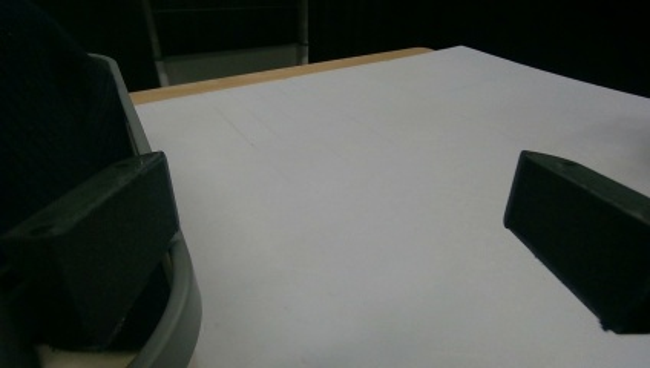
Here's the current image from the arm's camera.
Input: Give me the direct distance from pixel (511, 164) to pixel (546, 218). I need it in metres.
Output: Roughly 0.26 m.
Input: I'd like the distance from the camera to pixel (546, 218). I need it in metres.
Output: It's roughly 0.08 m from the lens.
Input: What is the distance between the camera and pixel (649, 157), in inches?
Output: Its depth is about 13 in.
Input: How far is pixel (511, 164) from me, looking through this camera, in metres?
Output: Somewhere near 0.31 m.
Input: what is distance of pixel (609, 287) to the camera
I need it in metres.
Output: It's about 0.06 m away.
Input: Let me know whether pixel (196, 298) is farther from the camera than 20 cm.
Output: no
